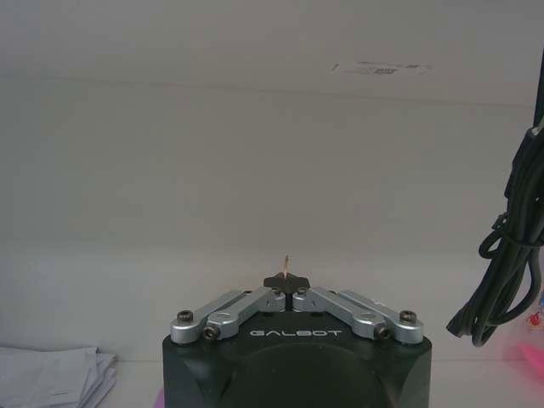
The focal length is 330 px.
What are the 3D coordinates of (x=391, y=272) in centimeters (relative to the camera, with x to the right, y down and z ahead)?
(16.8, 8.9, 45.1)

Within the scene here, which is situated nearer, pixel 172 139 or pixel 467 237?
pixel 172 139

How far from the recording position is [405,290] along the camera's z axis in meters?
0.453

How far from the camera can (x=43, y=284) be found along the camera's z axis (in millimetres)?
424

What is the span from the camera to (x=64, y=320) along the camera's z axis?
0.430 m

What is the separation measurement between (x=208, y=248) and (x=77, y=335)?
205 millimetres

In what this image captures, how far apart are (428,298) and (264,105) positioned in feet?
1.124

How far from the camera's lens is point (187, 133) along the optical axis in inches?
16.46

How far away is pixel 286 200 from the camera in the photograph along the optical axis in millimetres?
436

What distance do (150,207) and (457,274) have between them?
42.4cm

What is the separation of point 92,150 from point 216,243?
19.3 cm

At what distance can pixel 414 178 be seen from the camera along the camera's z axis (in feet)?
1.468

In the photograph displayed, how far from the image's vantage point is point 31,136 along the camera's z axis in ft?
1.322

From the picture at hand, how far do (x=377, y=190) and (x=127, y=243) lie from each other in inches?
13.15

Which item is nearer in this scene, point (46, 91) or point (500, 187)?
point (46, 91)

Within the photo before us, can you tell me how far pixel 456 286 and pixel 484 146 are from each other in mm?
195

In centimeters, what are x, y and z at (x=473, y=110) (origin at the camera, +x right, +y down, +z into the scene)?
(27.7, -13.0, 44.4)

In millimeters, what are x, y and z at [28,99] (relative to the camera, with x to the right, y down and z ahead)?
(-287, -129, 397)

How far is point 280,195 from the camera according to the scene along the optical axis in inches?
17.11

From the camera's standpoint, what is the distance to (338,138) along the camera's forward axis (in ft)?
1.421
